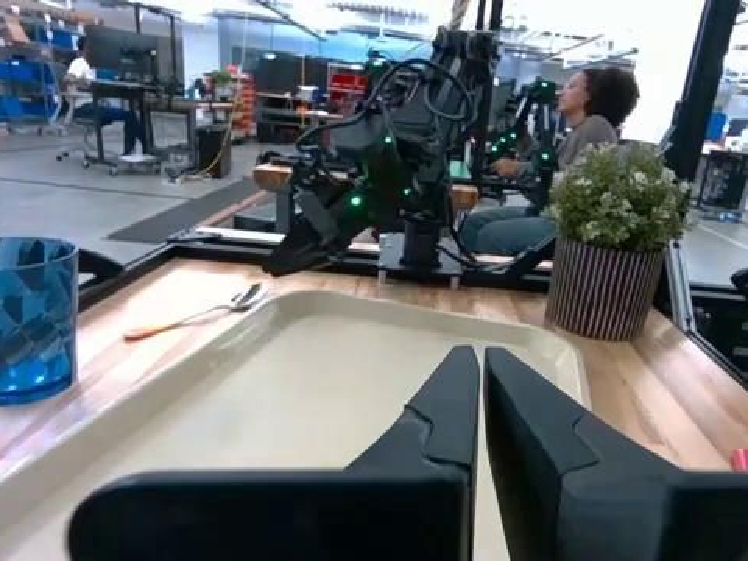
### Tell me the sideways distance I'd have to cover to line up with the dark blue cup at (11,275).
a) 31.8 cm right
b) 31.8 cm left
b)

### Distance the end effector must still advance to draw level with the dark blue cup?
a) 11.8 cm
b) 23.6 cm
c) 5.9 cm
b)

